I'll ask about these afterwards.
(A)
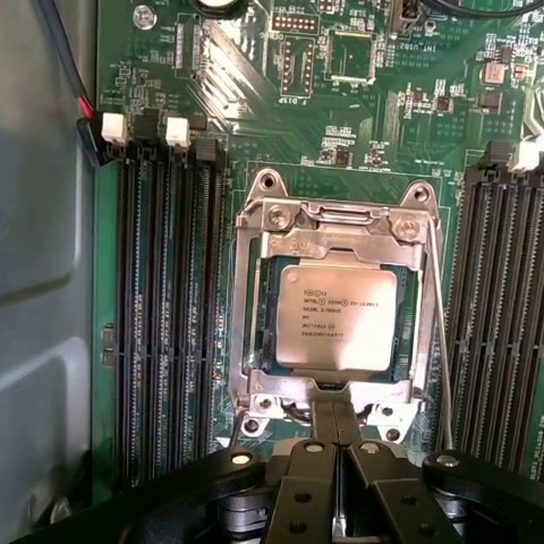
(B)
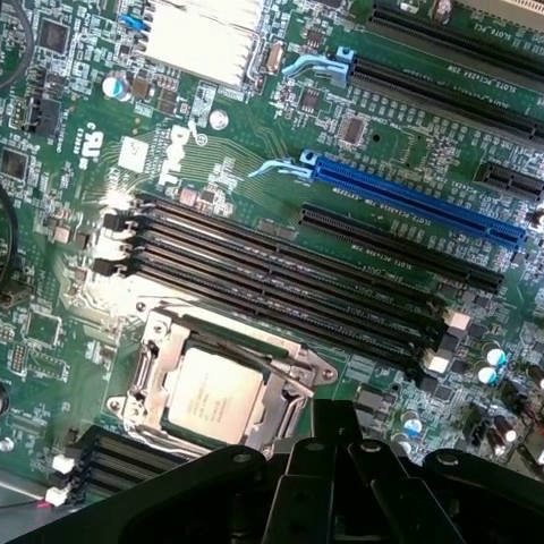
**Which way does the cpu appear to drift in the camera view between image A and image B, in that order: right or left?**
left

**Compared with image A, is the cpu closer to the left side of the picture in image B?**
yes

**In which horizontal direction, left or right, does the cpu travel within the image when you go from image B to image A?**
right

